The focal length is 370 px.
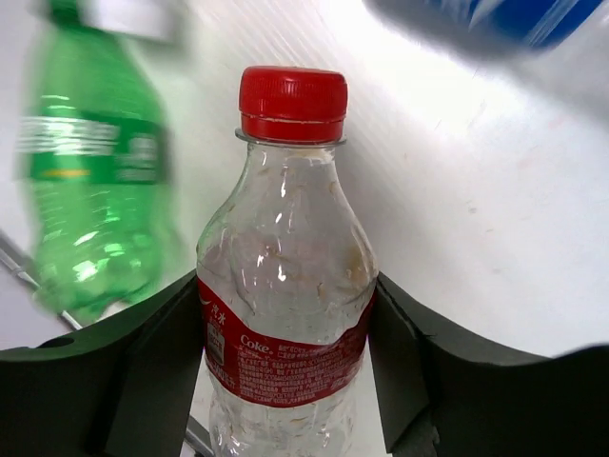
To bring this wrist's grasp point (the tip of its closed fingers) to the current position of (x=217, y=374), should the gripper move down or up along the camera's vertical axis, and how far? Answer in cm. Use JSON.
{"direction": "down", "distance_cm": 2.9}

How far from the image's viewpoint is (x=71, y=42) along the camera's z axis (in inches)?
6.32

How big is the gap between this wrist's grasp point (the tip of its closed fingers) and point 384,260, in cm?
7.2

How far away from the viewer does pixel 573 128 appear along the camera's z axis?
0.529ft

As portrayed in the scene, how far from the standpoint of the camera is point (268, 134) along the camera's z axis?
0.329 feet

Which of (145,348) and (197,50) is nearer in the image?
(145,348)

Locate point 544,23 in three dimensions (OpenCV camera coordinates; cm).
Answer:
(7.5, -6.6, 11.6)

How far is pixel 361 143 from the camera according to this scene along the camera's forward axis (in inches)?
7.13

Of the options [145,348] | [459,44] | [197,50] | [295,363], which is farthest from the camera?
[197,50]

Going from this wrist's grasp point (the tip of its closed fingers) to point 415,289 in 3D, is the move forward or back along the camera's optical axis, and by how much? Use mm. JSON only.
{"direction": "forward", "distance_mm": 56}

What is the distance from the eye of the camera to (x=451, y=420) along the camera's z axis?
0.210 feet

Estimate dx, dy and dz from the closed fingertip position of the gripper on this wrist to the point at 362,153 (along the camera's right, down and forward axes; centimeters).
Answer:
(3.4, -5.6, 3.3)

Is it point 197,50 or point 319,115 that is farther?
point 197,50

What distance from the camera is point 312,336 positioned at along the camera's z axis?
105 millimetres

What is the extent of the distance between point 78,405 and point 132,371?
0.019m

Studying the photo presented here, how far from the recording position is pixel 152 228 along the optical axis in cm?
19.5

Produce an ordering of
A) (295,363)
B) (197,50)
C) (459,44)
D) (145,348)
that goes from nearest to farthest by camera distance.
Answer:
(145,348)
(295,363)
(459,44)
(197,50)

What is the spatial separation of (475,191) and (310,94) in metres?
0.118

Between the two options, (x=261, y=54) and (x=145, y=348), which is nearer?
(x=145, y=348)

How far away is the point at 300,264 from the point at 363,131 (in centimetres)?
10.0

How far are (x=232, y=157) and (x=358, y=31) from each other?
85 mm

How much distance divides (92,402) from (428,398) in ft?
0.206

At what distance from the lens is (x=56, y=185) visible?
155mm

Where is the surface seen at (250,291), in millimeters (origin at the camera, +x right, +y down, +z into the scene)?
(-15, 16, 102)

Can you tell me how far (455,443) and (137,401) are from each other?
6.6cm

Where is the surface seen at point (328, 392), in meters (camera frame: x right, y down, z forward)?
(0.008, 0.050, 0.117)

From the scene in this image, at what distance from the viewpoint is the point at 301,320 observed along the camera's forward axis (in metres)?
0.103
